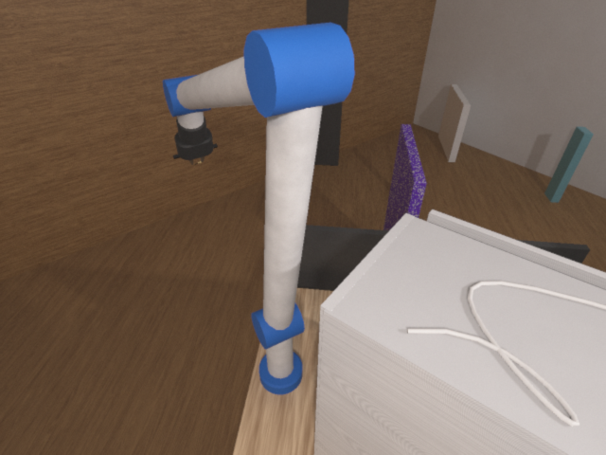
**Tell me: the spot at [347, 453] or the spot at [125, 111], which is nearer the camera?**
the spot at [347, 453]

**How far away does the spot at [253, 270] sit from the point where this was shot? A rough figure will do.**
approx. 244 cm

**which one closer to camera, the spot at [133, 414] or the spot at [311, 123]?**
the spot at [311, 123]

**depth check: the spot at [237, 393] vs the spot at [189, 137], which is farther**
the spot at [237, 393]

